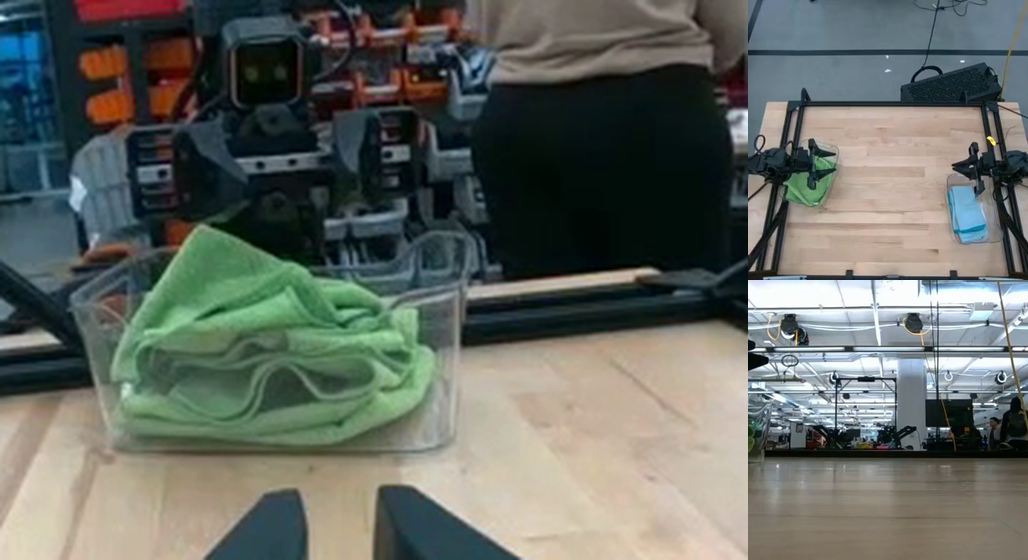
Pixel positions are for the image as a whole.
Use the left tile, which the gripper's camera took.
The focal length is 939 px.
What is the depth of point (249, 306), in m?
0.58
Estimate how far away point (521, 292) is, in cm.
85.5
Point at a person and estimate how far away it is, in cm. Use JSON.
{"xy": [604, 15], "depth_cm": 145.8}
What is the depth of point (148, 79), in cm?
260.4
